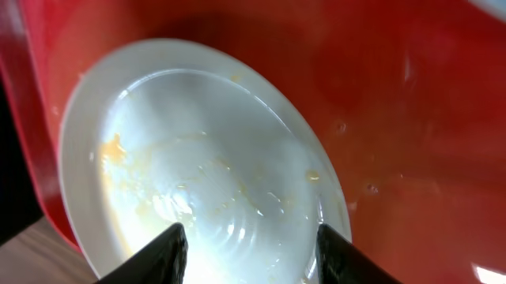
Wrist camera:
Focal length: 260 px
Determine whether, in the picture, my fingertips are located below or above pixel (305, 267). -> Above.
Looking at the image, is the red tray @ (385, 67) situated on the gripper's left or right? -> Right.
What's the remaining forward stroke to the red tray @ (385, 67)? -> 3.5 centimeters.
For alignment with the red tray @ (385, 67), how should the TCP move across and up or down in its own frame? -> Right 5.4 centimeters / up 5.5 centimeters.
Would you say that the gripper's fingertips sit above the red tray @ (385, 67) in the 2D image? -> No.
